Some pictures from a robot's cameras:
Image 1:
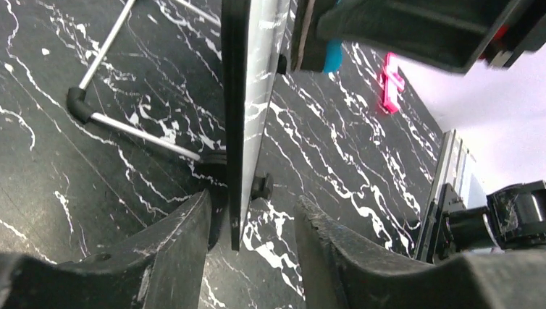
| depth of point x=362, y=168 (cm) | 41.8 |
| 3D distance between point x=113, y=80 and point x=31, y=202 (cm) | 10.7 |
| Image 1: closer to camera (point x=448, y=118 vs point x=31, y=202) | point x=31, y=202 |
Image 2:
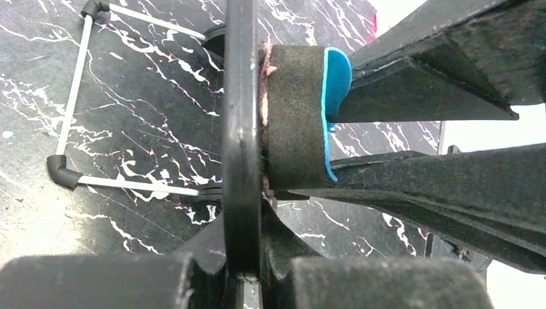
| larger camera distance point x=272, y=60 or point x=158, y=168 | point x=158, y=168 |
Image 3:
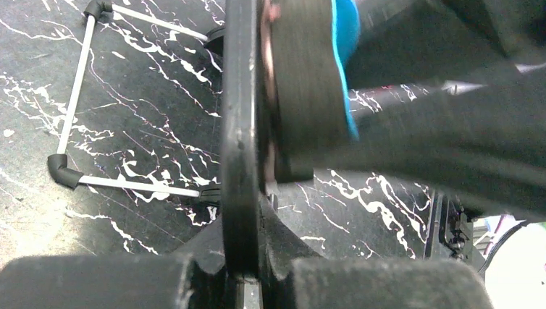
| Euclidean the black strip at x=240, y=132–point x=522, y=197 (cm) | 7.5 |
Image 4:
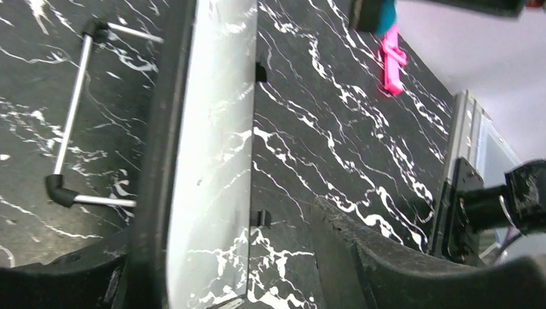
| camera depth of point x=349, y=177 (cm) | 37.7 |
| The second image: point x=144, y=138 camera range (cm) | 23.9 |
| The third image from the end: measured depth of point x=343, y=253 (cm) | 32.1 |
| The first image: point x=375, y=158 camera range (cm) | 45.0 |
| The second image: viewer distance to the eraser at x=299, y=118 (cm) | 7.1 |
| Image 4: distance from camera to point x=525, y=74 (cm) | 59.4 |
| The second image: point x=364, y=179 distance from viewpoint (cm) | 7.4 |
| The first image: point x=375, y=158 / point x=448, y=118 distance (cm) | 35.4 |
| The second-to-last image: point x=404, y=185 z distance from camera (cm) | 43.8 |
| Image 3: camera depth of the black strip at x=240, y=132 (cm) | 5.7 |
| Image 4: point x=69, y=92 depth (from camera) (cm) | 23.1 |
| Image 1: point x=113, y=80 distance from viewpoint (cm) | 23.5 |
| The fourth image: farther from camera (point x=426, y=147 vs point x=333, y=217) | point x=426, y=147 |
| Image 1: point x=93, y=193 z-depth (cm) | 19.6 |
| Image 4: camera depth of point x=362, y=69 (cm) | 47.5 |
